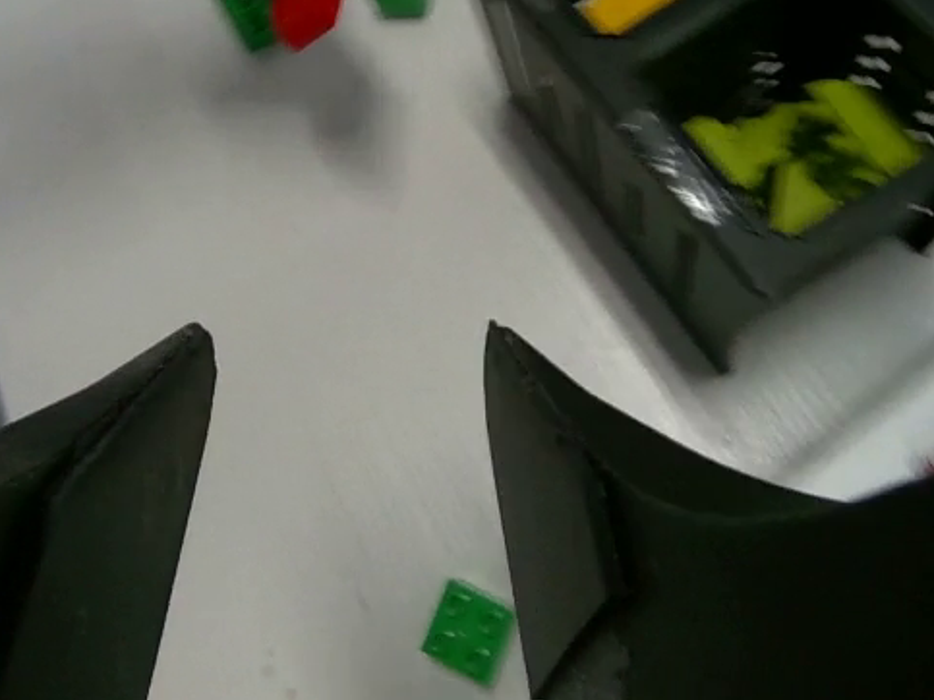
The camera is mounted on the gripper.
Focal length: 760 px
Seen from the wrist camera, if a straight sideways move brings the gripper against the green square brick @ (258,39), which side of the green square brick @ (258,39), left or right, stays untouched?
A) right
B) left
B
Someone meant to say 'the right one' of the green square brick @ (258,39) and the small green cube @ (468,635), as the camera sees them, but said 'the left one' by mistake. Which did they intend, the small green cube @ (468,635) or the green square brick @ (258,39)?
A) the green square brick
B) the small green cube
B
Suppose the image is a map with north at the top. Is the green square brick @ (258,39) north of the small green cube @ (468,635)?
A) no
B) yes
B
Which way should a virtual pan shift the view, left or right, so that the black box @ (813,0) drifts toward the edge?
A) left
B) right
A
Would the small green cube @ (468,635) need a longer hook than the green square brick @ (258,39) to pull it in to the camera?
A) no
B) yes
A
